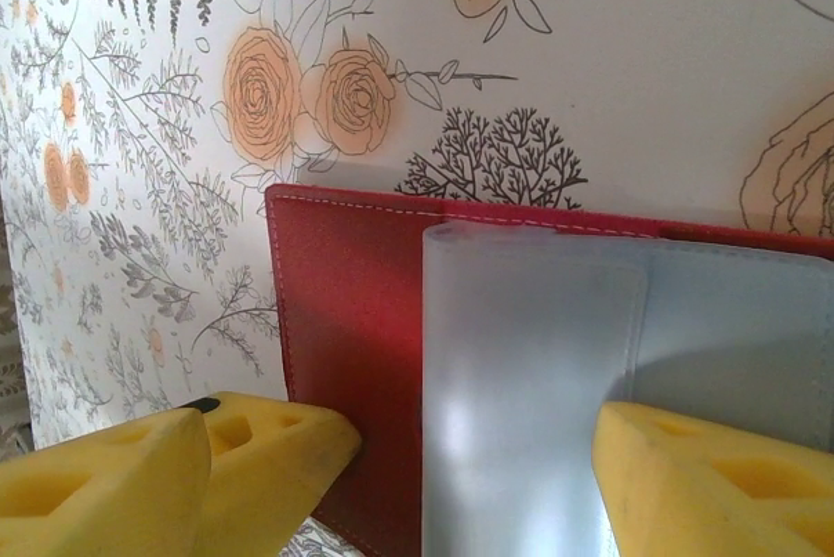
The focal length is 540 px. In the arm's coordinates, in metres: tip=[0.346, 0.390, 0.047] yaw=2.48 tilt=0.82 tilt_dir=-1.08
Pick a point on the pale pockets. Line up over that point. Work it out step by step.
Pale pockets: pixel (530, 336)
Where the gripper would land: (474, 391)
Error right in the image ≈ 0.012 m
Error up in the image ≈ 0.014 m
Image right, in the arm's axes = (cos(yaw), sin(yaw)) = (cos(2.48), sin(2.48)) = (-0.789, 0.614)
Image up, in the arm's axes = (-sin(yaw), cos(yaw)) = (-0.614, -0.789)
Move = error right · image right + error up · image up = 0.012 · (-0.789, 0.614) + 0.014 · (-0.614, -0.789) = (-0.018, -0.004) m
New position = tip + move = (0.346, 0.390) + (-0.018, -0.004) = (0.328, 0.386) m
Length of the move = √((-0.018)² + (-0.004)²) = 0.018 m
Lined up already (within 0.02 m)? 0.018 < 0.02, so yes
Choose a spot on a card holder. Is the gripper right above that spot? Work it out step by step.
Card holder: pixel (344, 308)
Where the gripper would land: (474, 391)
Error right in the image ≈ -0.043 m
Error up in the image ≈ 0.008 m
Image right, in the arm's axes = (cos(yaw), sin(yaw)) = (cos(2.48), sin(2.48)) = (-0.789, 0.614)
Image up, in the arm's axes = (-sin(yaw), cos(yaw)) = (-0.614, -0.789)
Move = error right · image right + error up · image up = -0.043 · (-0.789, 0.614) + 0.008 · (-0.614, -0.789) = (0.029, -0.033) m
New position = tip + move = (0.346, 0.390) + (0.029, -0.033) = (0.375, 0.357) m
Length of the move = √(0.029² + (-0.033)²) = 0.044 m
Lined up (within 0.02 m)? 0.044 ≥ 0.02, so no
